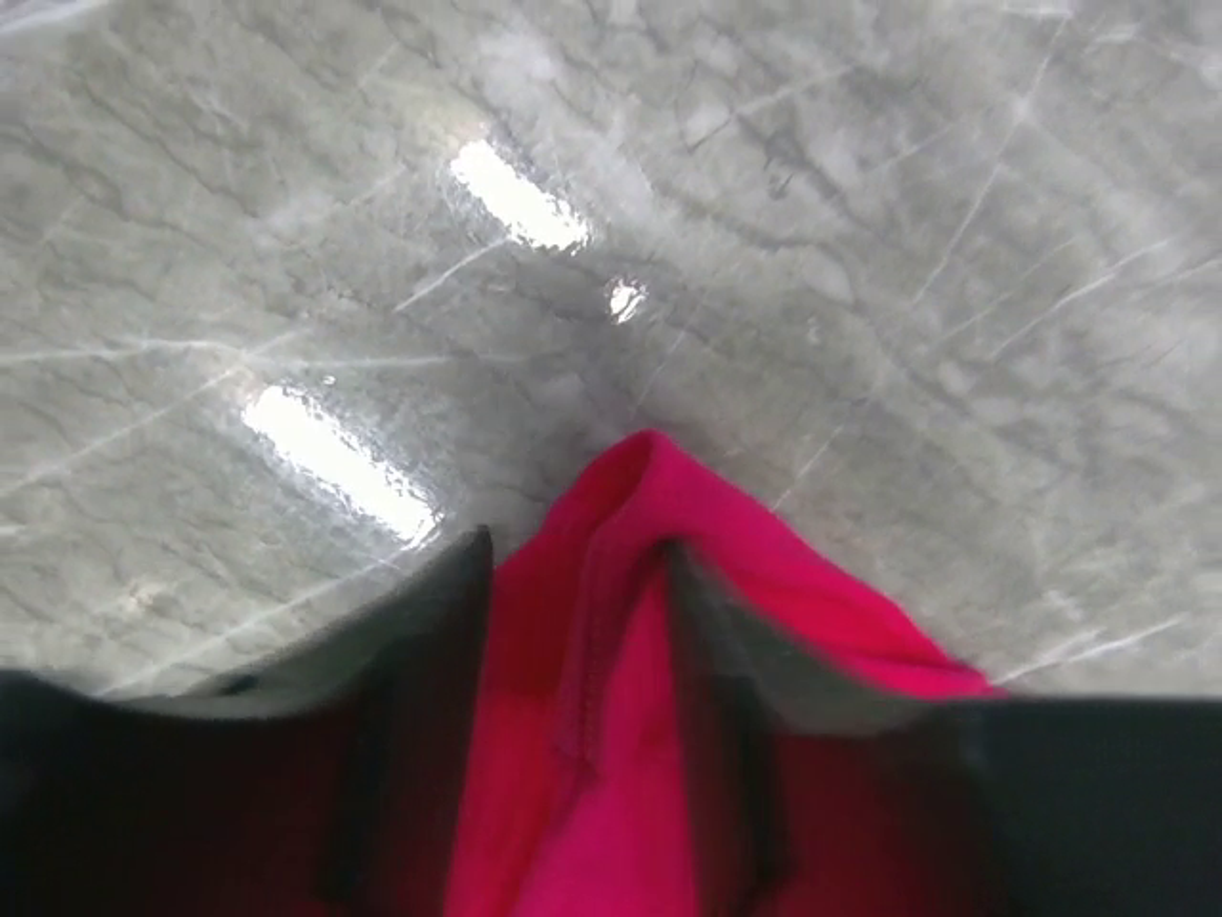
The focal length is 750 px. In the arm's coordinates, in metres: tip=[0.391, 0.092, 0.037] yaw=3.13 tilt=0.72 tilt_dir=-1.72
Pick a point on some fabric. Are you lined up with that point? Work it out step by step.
Fabric: pixel (575, 807)
Going straight down, the gripper lands at: (575, 538)
Gap right in the image ≈ 0.000 m
Gap up in the image ≈ -0.064 m
Image right, in the arm's axes = (cos(yaw), sin(yaw)) = (cos(3.13), sin(3.13)) = (-1.000, 0.012)
Image up, in the arm's axes = (-sin(yaw), cos(yaw)) = (-0.012, -1.000)
Move = gap right × image right + gap up × image up = 0.000 × (-1.000, 0.012) + (-0.064) × (-0.012, -1.000) = (0.001, 0.064) m
Target = tip + move = (0.391, 0.092) + (0.001, 0.064) = (0.392, 0.156) m
Length of the move = √(0.001² + 0.064²) = 0.064 m
Lined up (within 0.02 m)? 0.064 ≥ 0.02, so no
